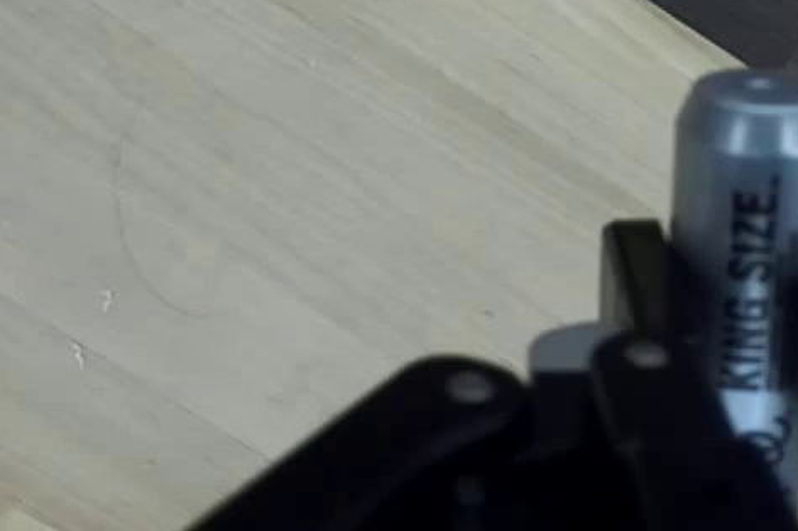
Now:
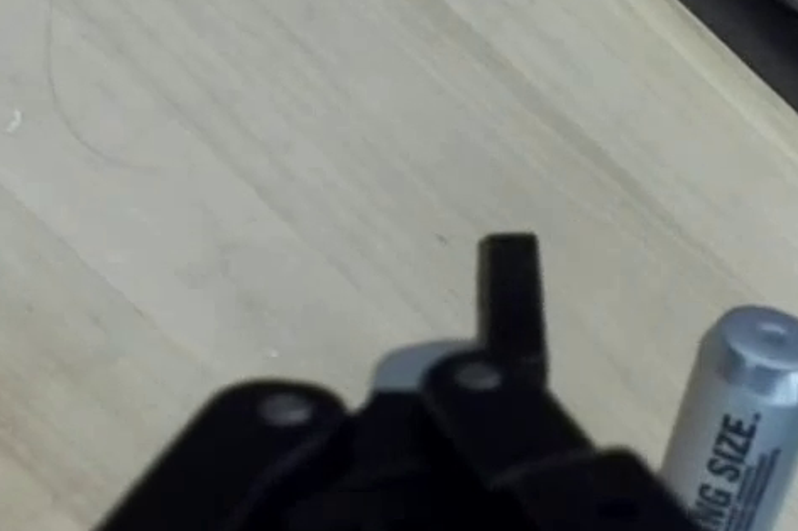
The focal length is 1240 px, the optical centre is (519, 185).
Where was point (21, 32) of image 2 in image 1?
[95, 217]
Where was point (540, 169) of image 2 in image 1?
[567, 224]
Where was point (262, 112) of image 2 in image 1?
[312, 235]
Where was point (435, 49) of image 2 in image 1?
[455, 133]
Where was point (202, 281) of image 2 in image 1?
[288, 403]
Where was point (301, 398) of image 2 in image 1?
on the gripper
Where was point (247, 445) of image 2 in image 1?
on the gripper
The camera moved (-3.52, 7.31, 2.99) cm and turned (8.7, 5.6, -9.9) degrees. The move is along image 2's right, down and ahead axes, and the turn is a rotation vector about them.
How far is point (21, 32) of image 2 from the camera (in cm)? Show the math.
In image 1: (95, 217)
Lens distortion: small
Corrected for the turn = (95, 217) rotated by (-8.7, -5.6, 9.9) degrees = (-67, 323)
Shift in y = 323 − 32 = 291 px
Pixels from centre = 323 − 185 = 138 px
Depth = (focal length × move down − pixels from centre × move ahead) ÷ shift = (1240 × 7.31 − 138 × 2.99) ÷ 291 = (9064.4 − 412.62) ÷ 291 = 8651.78 ÷ 291 = 29.7 cm
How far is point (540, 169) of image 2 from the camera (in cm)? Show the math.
In image 1: (567, 224)
Lens distortion: small
Corrected for the turn = (567, 224) rotated by (-8.7, -5.6, 9.9) degrees = (422, 412)
Shift in y = 412 − 169 = 243 px
Pixels from centre = 412 − 185 = 227 px
Depth = (focal length × move down − pixels from centre × move ahead) ÷ shift = (1240 × 7.31 − 227 × 2.99) ÷ 243 = (9064.4 − 678.73) ÷ 243 = 8385.67 ÷ 243 = 34.5 cm
